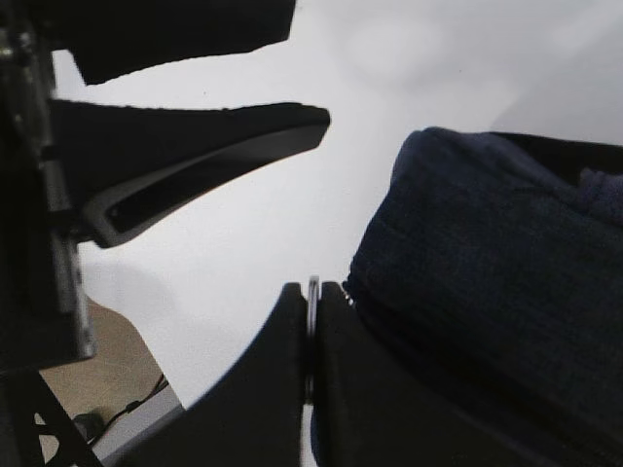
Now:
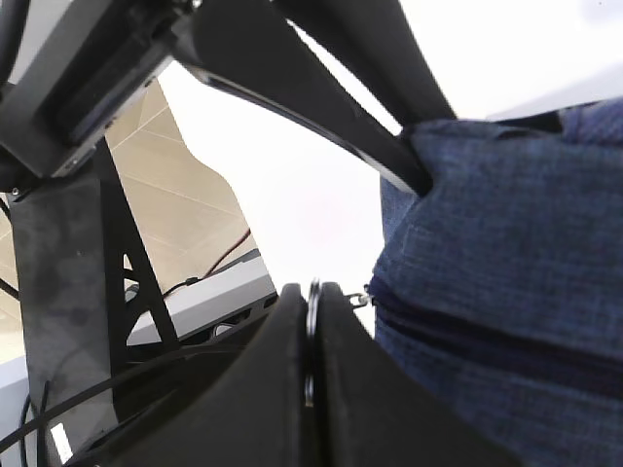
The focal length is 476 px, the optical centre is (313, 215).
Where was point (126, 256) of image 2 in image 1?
[37, 414]
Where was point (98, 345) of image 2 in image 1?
out of view
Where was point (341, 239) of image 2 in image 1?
hidden
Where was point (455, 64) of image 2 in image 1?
[319, 176]
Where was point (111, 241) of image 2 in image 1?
[16, 406]
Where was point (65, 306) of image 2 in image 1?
out of view
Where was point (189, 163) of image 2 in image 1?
hidden
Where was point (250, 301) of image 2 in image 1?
hidden
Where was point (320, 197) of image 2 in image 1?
[222, 321]
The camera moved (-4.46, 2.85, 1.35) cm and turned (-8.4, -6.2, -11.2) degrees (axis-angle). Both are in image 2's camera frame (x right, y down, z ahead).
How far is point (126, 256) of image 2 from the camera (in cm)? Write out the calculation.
Match in image 1: (37, 414)
Lens distortion: small
With the camera's turn undone = (37, 414) rotated by (8.4, 6.2, 11.2) degrees = (88, 282)
Parallax in x = 88 - 126 = -38 px
Pixels from centre = 88 - 313 = -225 px
Depth = (focal length * move right - pixels from centre * move ahead) / parallax = (476 * (-4.46) - (-225) * 1.35) / (-38) = (-2122.96 - (-303.75)) / (-38) = -1819.21 / (-38) = 47.9 cm
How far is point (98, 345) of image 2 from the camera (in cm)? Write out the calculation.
Match in image 1: out of view, so can't triangulate
Depth: about 49.5 cm
